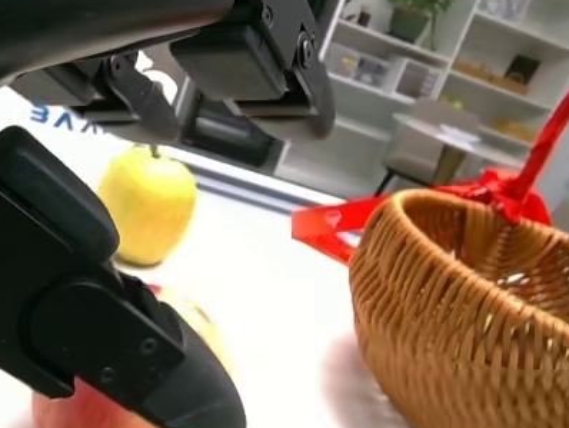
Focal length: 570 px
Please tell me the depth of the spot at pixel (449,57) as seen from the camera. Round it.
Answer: roughly 3.9m
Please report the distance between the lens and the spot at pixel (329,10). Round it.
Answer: roughly 3.8m
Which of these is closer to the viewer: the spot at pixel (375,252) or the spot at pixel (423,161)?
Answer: the spot at pixel (375,252)
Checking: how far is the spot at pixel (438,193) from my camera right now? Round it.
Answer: roughly 0.3m
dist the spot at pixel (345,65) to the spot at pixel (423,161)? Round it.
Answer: roughly 1.0m
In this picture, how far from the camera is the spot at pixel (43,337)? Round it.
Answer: roughly 0.1m
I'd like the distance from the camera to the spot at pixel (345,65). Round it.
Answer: roughly 3.9m
